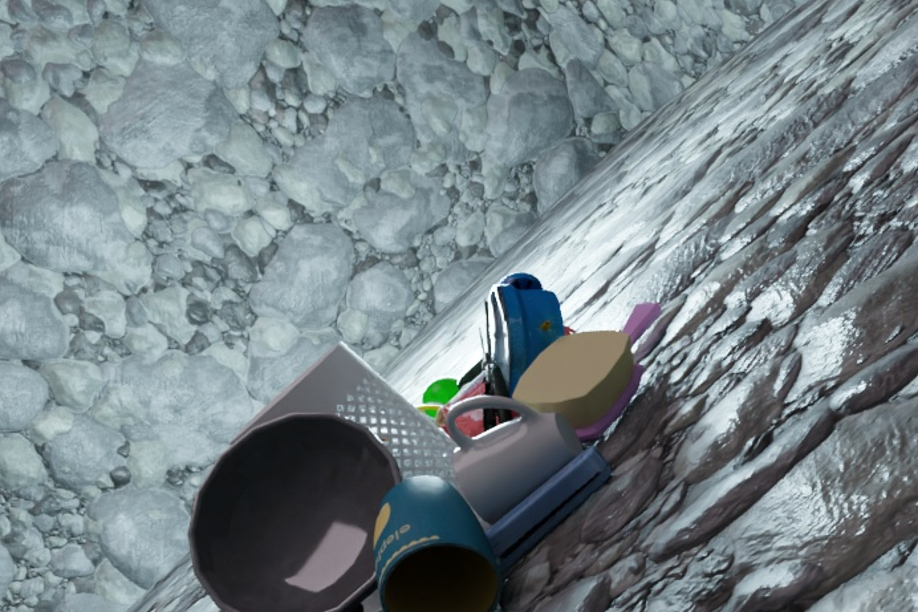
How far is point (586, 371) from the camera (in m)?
1.065
